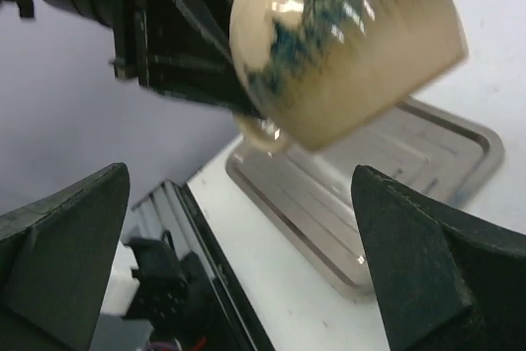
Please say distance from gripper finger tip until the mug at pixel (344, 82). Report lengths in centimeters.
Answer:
5.3
